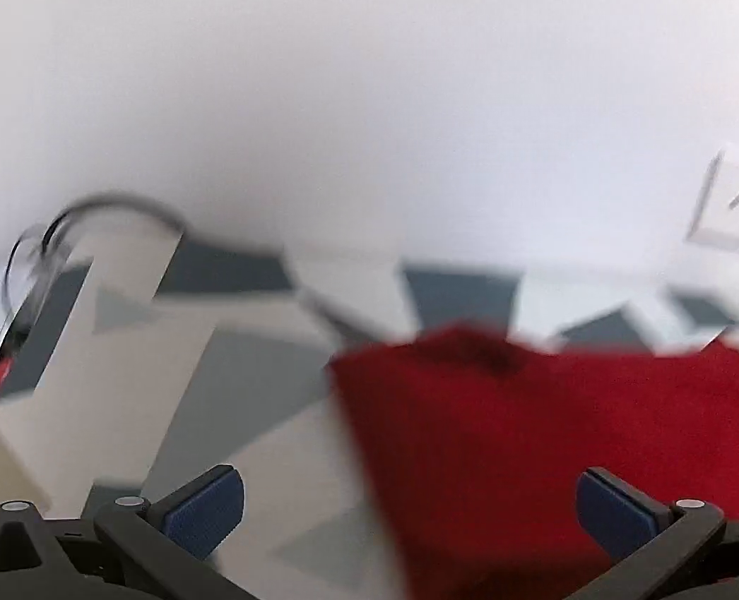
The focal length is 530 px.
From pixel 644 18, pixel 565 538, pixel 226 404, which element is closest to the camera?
pixel 565 538

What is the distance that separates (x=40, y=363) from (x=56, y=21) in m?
0.262

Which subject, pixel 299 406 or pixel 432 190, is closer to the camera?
pixel 299 406

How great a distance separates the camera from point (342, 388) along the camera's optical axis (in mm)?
292

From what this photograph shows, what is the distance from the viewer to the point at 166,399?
11.04 inches

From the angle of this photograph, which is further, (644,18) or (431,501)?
(644,18)

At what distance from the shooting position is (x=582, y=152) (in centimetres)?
41.1

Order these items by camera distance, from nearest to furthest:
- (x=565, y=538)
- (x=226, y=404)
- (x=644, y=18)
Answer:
(x=565, y=538) → (x=226, y=404) → (x=644, y=18)

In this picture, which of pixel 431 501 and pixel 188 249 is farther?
pixel 188 249

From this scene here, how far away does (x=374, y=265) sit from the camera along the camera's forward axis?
433 millimetres

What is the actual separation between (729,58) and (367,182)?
35.5cm

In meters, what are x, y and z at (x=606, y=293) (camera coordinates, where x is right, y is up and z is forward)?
(0.216, 0.009, 0.448)

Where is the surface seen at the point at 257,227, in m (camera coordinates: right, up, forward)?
(-0.092, 0.060, 0.426)

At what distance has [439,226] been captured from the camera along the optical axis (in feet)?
1.440

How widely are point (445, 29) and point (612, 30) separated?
139mm

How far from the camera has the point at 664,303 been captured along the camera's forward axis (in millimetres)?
449

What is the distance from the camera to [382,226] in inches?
17.12

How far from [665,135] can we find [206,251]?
1.344 ft

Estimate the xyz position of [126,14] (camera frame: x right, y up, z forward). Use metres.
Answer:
(-0.186, 0.218, 0.325)

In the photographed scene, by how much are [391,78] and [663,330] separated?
1.006 ft

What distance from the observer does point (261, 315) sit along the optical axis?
1.169 feet

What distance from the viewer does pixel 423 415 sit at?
0.839 ft

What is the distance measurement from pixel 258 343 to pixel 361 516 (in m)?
0.143
